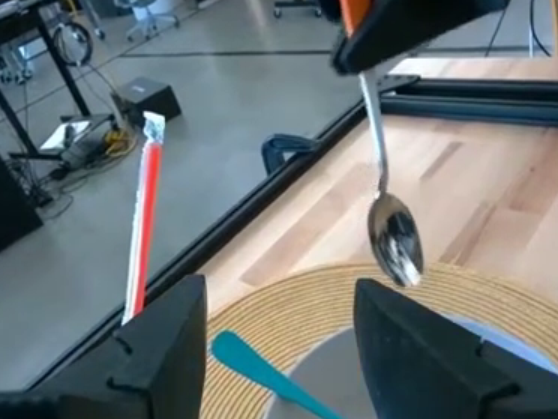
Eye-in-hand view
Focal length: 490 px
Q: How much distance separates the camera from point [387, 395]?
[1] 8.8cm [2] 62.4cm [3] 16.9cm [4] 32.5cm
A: 1
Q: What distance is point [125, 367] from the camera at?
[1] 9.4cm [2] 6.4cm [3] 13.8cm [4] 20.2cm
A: 2
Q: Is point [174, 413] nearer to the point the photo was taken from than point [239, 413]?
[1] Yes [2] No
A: 1
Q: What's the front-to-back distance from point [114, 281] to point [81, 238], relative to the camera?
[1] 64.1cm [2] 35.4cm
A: 2
